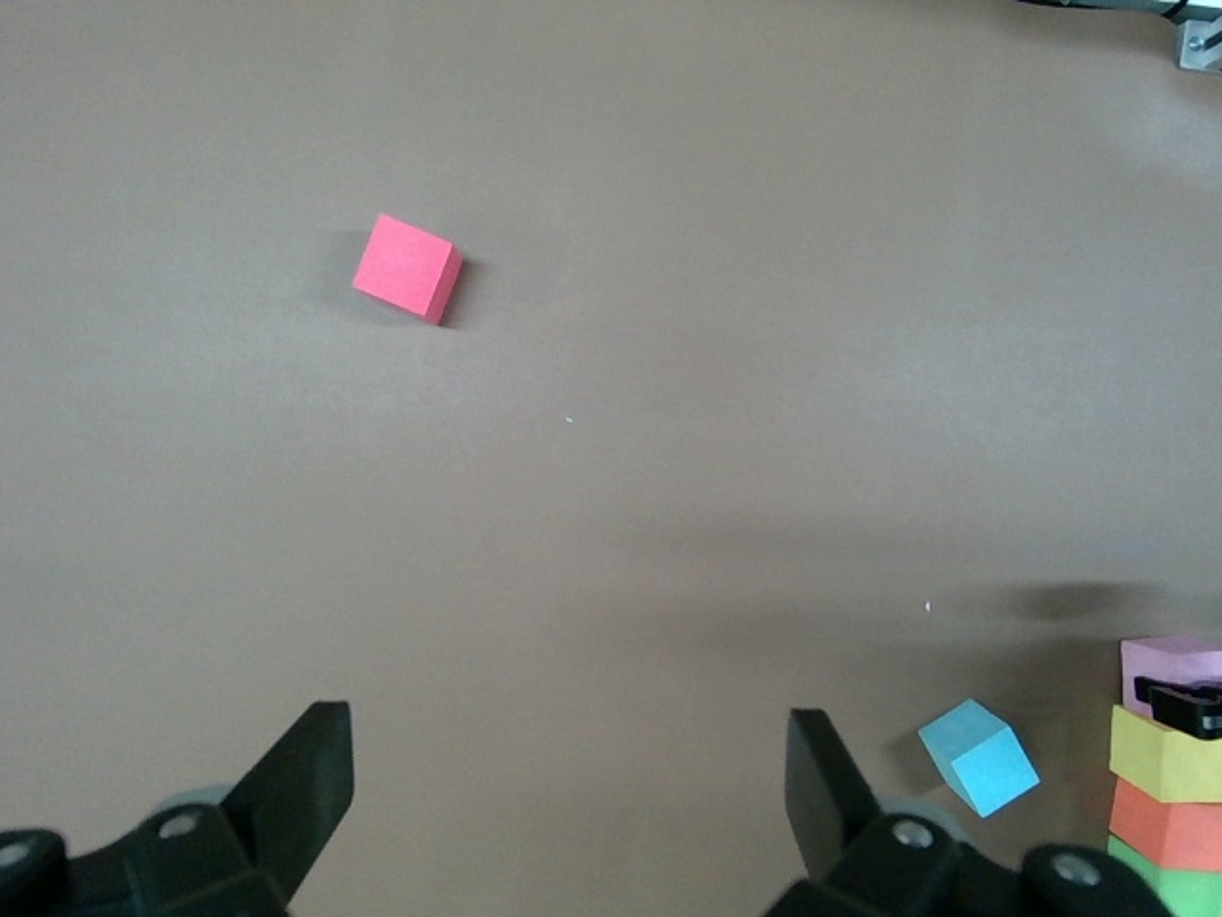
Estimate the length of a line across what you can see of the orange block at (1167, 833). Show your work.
Actual size ≈ 5.8 cm
Endpoints: (1159, 866), (1175, 803)
Size in pixels = √((1175 − 1159)² + (866 − 803)²) = 65 px
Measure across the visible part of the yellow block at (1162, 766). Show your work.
Actual size ≈ 6.1 cm
Endpoints: (1153, 795), (1175, 730)
Size in pixels = √((1175 − 1153)² + (795 − 730)²) = 69 px
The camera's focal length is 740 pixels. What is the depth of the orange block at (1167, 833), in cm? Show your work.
Distance = focal length × actual size / size in pixels = 740 × 5.8 / 65 = 66.0 cm
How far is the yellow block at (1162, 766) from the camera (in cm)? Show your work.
Distance = focal length × actual size / size in pixels = 740 × 6.1 / 69 = 65.4 cm
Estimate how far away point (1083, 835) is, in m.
0.693
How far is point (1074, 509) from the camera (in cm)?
67.1
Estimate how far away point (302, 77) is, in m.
0.602
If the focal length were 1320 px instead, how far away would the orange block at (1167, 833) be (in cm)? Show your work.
Distance = focal length × actual size / size in pixels = 1320 × 5.8 / 65 = 117.8 cm
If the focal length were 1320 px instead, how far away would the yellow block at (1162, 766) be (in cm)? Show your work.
Distance = focal length × actual size / size in pixels = 1320 × 6.1 / 69 = 116.7 cm
